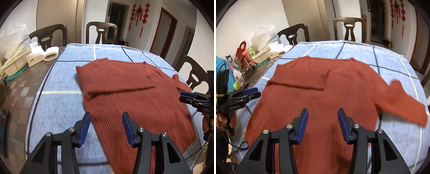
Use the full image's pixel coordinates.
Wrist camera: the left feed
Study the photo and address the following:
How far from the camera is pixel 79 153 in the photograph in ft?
0.333

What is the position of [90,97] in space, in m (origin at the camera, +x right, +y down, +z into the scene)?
(-0.033, 0.011, 0.173)

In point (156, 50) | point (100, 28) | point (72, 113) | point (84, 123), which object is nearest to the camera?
point (84, 123)

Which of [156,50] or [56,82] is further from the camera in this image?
[156,50]

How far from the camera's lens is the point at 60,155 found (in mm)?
90

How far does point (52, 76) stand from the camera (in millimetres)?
211

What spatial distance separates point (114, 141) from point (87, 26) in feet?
3.682

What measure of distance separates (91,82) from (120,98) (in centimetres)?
7.9

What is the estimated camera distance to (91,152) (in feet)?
0.353

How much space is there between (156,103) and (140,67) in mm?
188

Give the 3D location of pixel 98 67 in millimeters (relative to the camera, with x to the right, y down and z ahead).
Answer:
(-25, -78, 255)

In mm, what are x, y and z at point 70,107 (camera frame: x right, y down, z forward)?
(-73, 33, 157)

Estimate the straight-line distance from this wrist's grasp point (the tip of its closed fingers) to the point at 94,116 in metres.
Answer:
0.028

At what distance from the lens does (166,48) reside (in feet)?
6.791

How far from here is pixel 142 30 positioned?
1.865m

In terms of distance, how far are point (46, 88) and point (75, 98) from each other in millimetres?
93

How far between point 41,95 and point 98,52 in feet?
1.033

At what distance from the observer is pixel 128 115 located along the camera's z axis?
10.3 cm

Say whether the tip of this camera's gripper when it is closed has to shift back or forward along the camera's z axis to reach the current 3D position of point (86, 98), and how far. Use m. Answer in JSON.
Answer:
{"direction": "forward", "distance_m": 0.040}

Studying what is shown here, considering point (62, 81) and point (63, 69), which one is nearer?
point (62, 81)

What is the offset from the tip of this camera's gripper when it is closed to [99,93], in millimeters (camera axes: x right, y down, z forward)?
(-15, -31, 52)

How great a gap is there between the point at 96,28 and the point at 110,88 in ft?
3.324

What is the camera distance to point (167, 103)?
190 millimetres

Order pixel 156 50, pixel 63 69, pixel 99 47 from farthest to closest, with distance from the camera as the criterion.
pixel 156 50 → pixel 99 47 → pixel 63 69

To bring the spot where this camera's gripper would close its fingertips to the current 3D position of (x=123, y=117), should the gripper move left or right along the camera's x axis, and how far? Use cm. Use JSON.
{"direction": "right", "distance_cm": 2.5}

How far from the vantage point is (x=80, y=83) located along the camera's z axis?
196 millimetres

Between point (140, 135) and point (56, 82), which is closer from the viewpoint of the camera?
point (140, 135)
